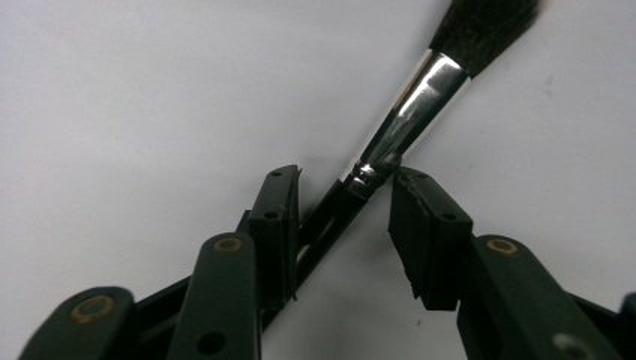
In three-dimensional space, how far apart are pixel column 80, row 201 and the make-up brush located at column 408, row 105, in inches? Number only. 4.7
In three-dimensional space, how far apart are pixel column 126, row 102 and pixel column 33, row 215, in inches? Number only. 2.3
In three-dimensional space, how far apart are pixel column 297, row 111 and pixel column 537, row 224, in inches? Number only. 3.5
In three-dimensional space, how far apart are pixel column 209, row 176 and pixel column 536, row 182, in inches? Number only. 4.3
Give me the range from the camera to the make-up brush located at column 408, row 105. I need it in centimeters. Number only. 8.5
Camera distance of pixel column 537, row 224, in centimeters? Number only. 10.7
